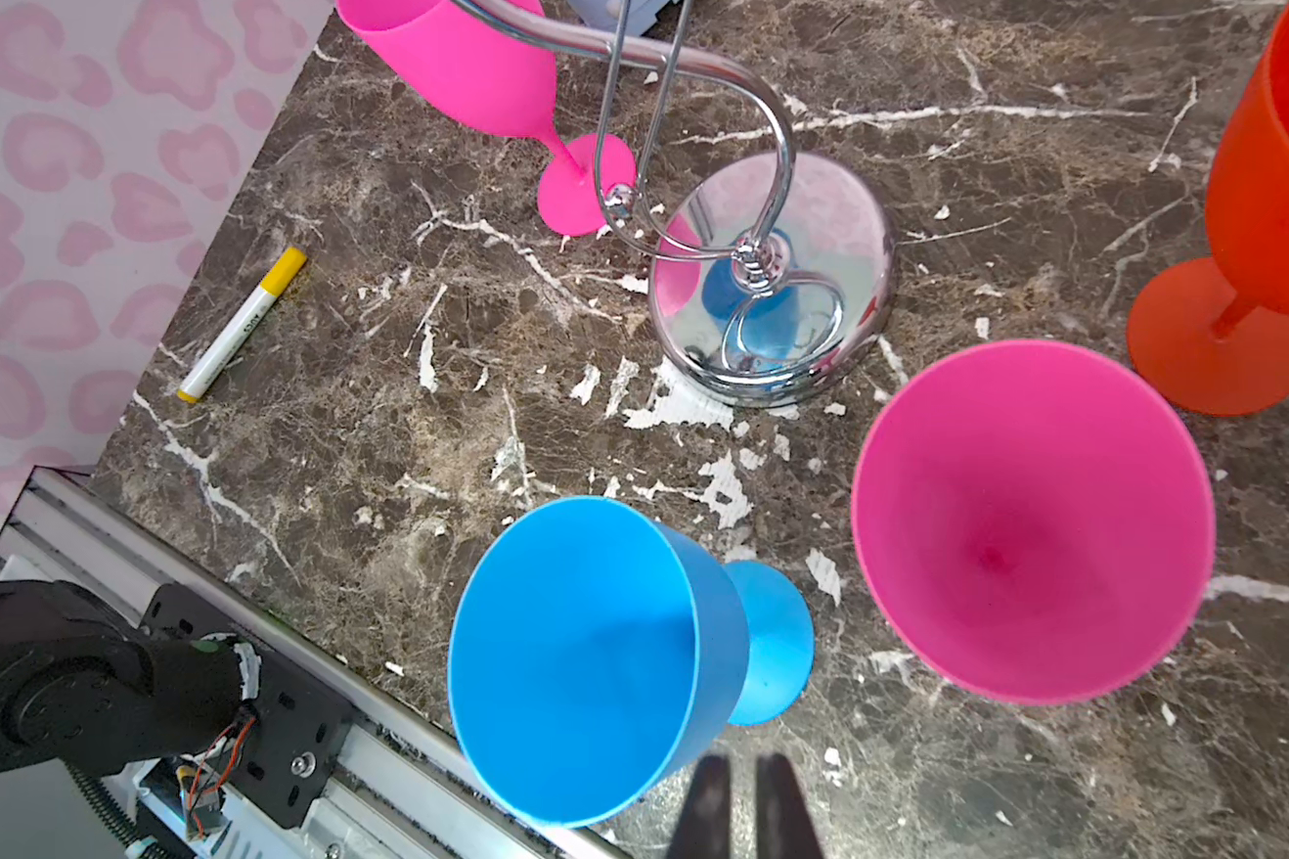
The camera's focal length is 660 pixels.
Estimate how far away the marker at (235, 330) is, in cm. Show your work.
Actual size ≈ 13.8 cm
Edges: (183, 399), (298, 250)
Size in the image = √((298 - 183)² + (399 - 250)²) = 188 px
Depth = focal length × actual size / size in the image = 660 × 13.8 / 188 = 48.4 cm
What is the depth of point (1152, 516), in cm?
17.4
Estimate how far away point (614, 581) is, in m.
0.255
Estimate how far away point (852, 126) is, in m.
0.402
